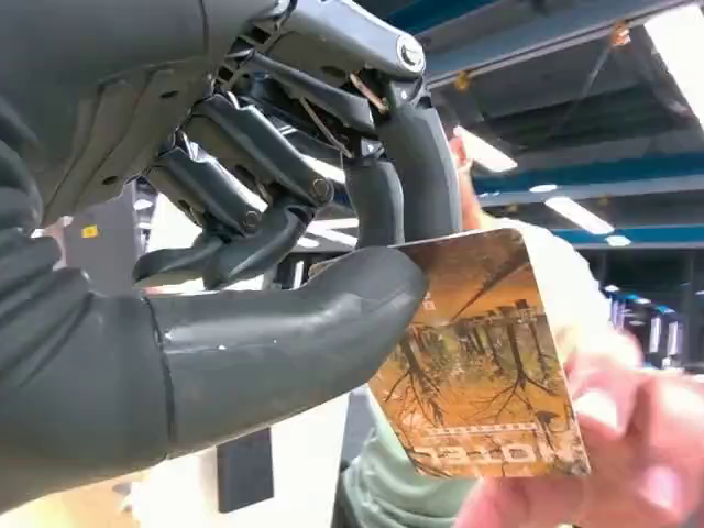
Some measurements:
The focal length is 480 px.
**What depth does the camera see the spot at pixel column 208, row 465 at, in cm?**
44.6 centimeters

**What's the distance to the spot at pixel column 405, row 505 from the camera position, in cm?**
70.0 centimeters

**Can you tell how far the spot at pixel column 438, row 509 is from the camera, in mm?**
678 millimeters

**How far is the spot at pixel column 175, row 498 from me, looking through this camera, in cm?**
43.0 centimeters

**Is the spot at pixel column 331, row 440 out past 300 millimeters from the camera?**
yes

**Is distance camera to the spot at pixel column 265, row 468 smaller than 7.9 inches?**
no

